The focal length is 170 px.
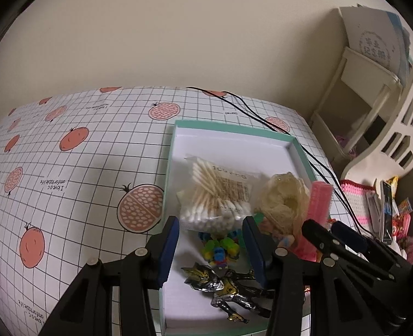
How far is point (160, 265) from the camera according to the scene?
6.9cm

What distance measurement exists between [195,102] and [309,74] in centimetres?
37.0

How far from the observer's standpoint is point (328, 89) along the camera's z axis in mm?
397

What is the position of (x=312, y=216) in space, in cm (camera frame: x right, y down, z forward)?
(11.2, 5.0, 14.6)

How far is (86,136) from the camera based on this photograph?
0.852 feet

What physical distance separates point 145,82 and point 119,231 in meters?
0.414

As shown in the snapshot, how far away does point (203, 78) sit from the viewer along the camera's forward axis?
0.424 meters

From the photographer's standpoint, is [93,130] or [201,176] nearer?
[201,176]

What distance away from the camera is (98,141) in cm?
25.5

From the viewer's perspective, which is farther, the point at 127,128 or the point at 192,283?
the point at 127,128

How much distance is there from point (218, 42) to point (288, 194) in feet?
1.295

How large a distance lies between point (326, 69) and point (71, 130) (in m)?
0.704

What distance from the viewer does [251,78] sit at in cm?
42.3

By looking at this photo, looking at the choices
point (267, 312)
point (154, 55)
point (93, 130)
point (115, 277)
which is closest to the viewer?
point (115, 277)

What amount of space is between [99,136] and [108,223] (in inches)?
6.87

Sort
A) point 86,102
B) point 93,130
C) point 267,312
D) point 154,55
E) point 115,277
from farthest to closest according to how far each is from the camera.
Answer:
point 154,55
point 86,102
point 93,130
point 267,312
point 115,277

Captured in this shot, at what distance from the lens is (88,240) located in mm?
154

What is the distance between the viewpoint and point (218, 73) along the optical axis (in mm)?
415

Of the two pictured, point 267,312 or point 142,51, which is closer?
point 267,312

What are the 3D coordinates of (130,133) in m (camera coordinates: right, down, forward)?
(-0.137, -0.062, 0.276)

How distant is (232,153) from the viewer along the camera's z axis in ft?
0.899

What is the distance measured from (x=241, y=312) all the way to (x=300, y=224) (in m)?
0.124

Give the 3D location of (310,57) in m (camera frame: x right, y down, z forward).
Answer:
(0.302, -0.331, 0.343)
